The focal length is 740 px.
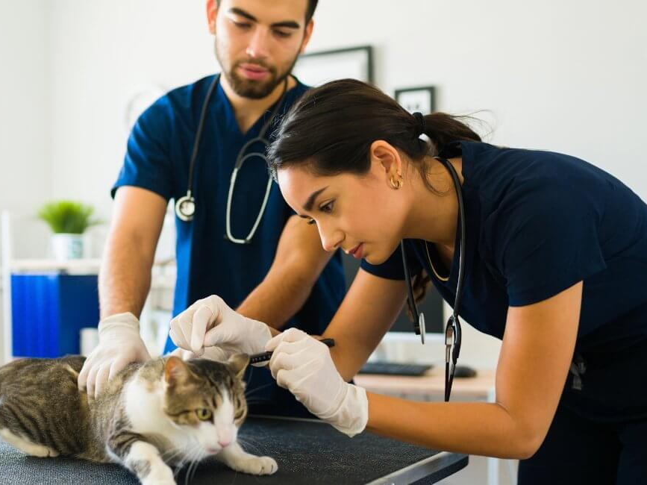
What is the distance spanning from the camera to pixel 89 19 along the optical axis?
3933 mm

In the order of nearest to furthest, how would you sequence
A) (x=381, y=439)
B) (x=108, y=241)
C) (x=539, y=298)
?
1. (x=539, y=298)
2. (x=381, y=439)
3. (x=108, y=241)

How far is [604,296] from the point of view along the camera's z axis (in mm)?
1090

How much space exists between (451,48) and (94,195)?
1.99 m

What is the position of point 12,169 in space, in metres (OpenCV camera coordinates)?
(-1.61, -0.38, 3.75)

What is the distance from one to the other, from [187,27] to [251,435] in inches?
110

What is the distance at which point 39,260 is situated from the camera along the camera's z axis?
10.9 feet

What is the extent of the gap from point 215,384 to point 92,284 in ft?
8.13

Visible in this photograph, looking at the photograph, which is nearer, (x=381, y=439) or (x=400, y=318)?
(x=381, y=439)

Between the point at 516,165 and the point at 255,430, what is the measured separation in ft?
2.25

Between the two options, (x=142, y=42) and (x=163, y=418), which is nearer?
(x=163, y=418)

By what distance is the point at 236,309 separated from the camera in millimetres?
1569

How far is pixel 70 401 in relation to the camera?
1.16 meters

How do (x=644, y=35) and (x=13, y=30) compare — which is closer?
(x=644, y=35)

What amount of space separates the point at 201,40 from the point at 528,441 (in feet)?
10.0

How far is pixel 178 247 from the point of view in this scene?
5.54 feet

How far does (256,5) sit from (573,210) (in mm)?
840

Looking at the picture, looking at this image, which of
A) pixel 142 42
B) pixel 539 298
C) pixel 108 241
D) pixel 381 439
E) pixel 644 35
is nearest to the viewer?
pixel 539 298

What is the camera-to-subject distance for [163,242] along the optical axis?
365 cm

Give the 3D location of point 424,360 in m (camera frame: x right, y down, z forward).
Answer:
(0.43, 0.50, 3.20)

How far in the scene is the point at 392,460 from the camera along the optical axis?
116 centimetres

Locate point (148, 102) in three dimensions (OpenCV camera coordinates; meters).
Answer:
(-0.90, -0.72, 3.75)

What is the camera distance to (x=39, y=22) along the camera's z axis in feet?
13.0
